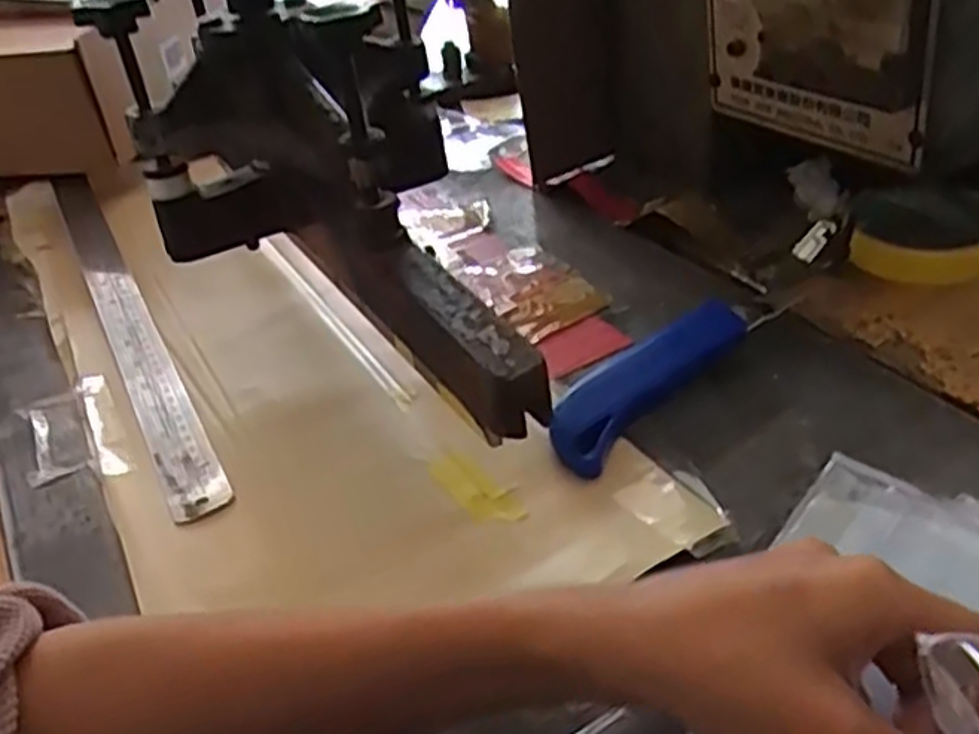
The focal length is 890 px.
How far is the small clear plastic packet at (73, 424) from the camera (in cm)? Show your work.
Edge pixels: (90, 375), (108, 476)
Physical span ~ 5.4 cm
Span in pixels = sqrt((108 - 90)**2 + (476 - 375)**2) = 103 px
Depth = focal length * physical span / span in pixels = 890 * 5.4 / 103 = 46.7 cm
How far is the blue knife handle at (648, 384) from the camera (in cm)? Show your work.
Edge pixels: (558, 460), (722, 301)
Physical span ~ 11.1 cm
Span in pixels = sqrt((722 - 558)**2 + (460 - 301)**2) = 228 px
Depth = focal length * physical span / span in pixels = 890 * 11.1 / 228 = 43.3 cm
